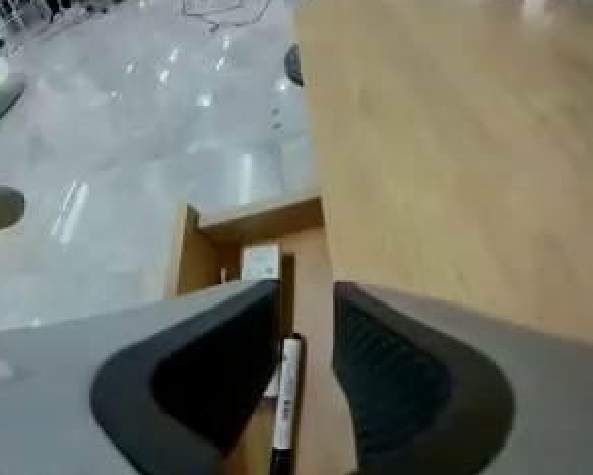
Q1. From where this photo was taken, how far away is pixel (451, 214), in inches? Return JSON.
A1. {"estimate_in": 8.8}

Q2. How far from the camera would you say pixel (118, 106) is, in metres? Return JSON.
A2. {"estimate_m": 1.224}

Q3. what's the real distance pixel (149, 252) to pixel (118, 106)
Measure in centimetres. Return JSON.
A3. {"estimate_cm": 85.1}

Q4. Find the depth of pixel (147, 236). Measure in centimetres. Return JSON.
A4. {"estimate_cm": 85.4}

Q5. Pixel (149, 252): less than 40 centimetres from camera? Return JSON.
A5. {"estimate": false}

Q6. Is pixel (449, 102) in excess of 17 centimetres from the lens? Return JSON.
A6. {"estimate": true}

